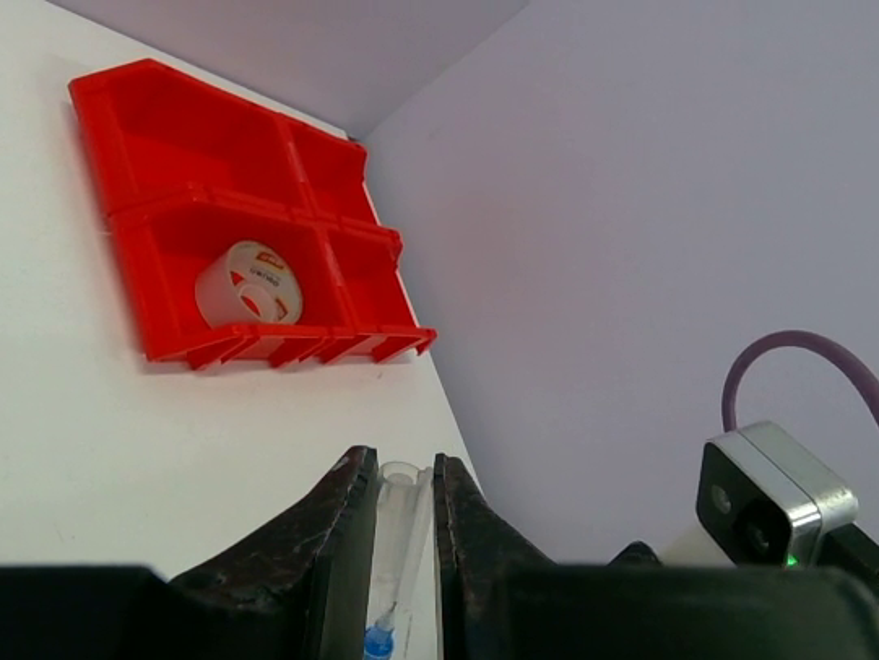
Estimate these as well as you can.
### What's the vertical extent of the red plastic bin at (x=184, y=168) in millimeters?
78 mm

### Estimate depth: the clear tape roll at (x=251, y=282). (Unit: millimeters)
583 mm

